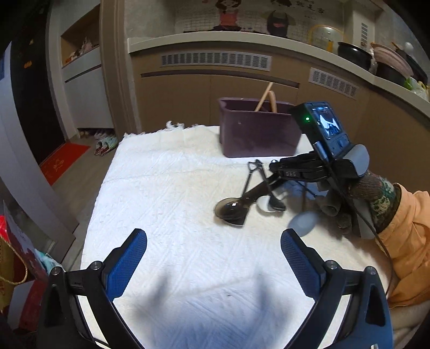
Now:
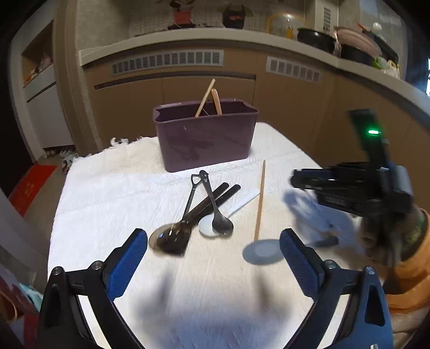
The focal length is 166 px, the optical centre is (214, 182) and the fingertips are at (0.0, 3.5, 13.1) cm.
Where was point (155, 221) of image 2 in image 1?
[216, 196]
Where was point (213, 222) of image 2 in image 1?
[269, 202]
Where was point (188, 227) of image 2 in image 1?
[247, 204]
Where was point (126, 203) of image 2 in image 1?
[187, 178]
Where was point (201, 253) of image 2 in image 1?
[258, 226]
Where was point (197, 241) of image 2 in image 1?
[254, 216]
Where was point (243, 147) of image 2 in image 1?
[291, 147]
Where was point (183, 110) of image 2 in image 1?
[244, 104]
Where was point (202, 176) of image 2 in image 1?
[257, 164]
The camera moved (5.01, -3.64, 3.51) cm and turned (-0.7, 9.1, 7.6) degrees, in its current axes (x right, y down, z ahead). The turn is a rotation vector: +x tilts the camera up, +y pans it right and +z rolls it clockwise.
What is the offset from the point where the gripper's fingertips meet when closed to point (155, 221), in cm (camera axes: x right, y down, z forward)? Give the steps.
Match in image 1: (216, 196)
Lens distortion: too large to triangulate
Depth by eye ≈ 22.8 cm
Right of the camera ≈ -8.6 cm
Down from the camera ≈ 5.7 cm
From the fingertips = (right, down, depth) - fingertips = (-8.6, 5.7, 22.8) - (0.0, 3.5, 13.1) = (-8.6, 2.2, 9.7) cm
Between the fingers? no
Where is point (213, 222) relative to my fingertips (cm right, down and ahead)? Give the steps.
Match in image 1: (269, 202)
Lens distortion: too large to triangulate
Depth by eye ≈ 22.0 cm
Right of the camera ≈ -0.1 cm
Down from the camera ≈ 5.5 cm
From the fingertips = (right, down, depth) - fingertips = (-0.1, 5.5, 22.0) - (0.0, 3.5, 13.1) = (-0.1, 2.0, 8.9) cm
Between the fingers? no
